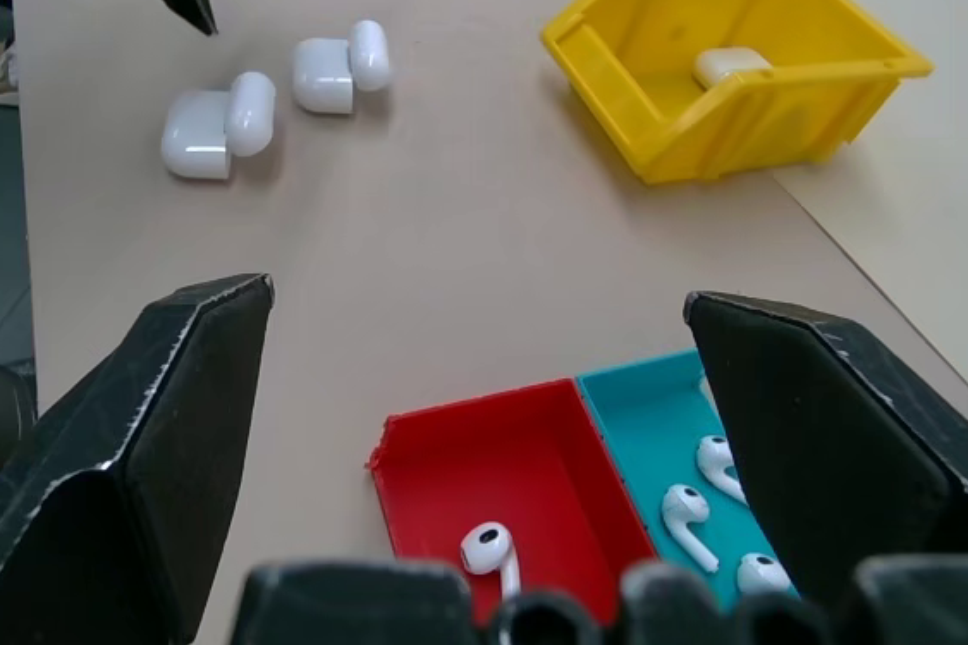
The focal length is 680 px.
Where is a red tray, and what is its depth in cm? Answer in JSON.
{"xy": [518, 458], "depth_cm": 24.9}
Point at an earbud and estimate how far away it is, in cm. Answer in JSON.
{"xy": [686, 506], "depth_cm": 23.6}
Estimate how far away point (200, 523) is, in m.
0.07
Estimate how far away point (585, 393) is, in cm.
24.2
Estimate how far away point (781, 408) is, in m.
0.08
